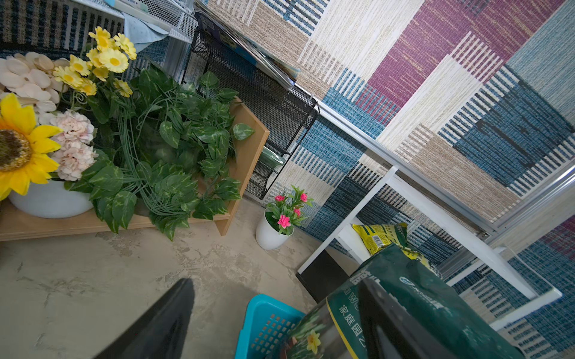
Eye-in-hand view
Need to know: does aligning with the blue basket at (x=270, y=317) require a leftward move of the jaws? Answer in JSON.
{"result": true}

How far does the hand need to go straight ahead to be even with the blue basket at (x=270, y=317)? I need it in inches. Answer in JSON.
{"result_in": 5.4}

